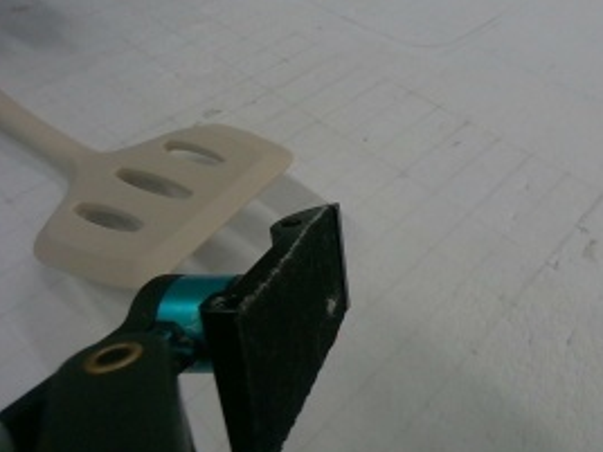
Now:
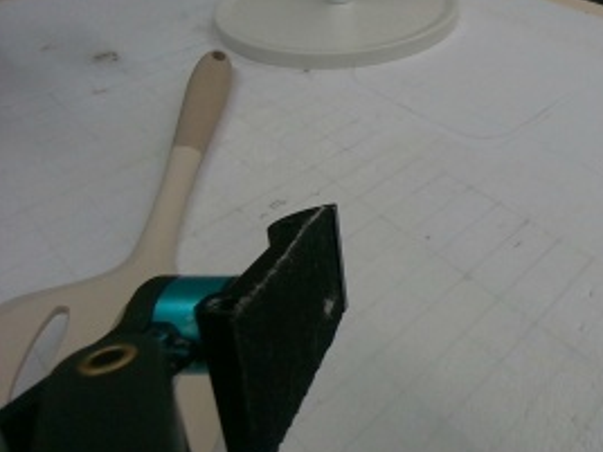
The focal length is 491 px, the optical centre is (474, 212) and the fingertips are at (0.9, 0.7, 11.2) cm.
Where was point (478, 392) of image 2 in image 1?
[407, 276]
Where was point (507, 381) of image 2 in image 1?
[436, 264]
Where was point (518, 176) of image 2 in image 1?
[461, 81]
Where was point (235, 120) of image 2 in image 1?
[168, 35]
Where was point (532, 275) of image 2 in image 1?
[468, 171]
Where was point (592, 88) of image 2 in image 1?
out of view
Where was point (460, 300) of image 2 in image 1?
[394, 195]
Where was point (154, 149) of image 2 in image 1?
[80, 64]
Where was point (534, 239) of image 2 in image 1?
[473, 138]
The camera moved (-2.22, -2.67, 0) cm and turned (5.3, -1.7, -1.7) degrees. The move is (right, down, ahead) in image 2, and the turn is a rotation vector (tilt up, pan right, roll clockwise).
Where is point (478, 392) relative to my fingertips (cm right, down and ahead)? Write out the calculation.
Match in image 1: (407, 276)
Lens distortion: small
Without the rotation = (407, 276) rotated by (-5.3, 1.7, 1.7) degrees = (418, 321)
Parallax in y = 321 - 392 = -71 px
Pixels from centre = 321 - 212 = 109 px
Depth = (focal length * move down - pixels from centre * move ahead) / parallax = (491 * (-2.67) - 109 * 0) / (-71) = (-1310.97 - 0) / (-71) = -1310.97 / (-71) = 18.5 cm
Right of the camera = (x - centre x) * depth / focal length = (478 - 474) * 18.5 / 491 = 0.2 cm
Down from the camera = (y - centre y) * depth / focal length = (392 - 212) * 18.5 / 491 = 6.8 cm
From the fingertips = (right, down, depth) - fingertips = (0.2, 6.8, 18.5) - (0.9, 0.7, 11.2) = (-0.7, 6.1, 7.3) cm
Is that point where the fingertips would close? no
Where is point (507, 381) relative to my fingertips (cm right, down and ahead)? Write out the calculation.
Match in image 1: (436, 264)
Lens distortion: small
Without the rotation = (436, 264) rotated by (-5.3, 1.7, 1.7) degrees = (448, 309)
Parallax in y = 309 - 381 = -72 px
Pixels from centre = 309 - 212 = 97 px
Depth = (focal length * move down - pixels from centre * move ahead) / parallax = (491 * (-2.67) - 97 * 0) / (-72) = (-1310.97 - 0) / (-72) = -1310.97 / (-72) = 18.2 cm
Right of the camera = (x - centre x) * depth / focal length = (507 - 474) * 18.2 / 491 = 1.2 cm
Down from the camera = (y - centre y) * depth / focal length = (381 - 212) * 18.2 / 491 = 6.3 cm
From the fingertips = (right, down, depth) - fingertips = (1.2, 6.3, 18.2) - (0.9, 0.7, 11.2) = (0.3, 5.6, 7.0) cm
Is that point where the fingertips would close? no
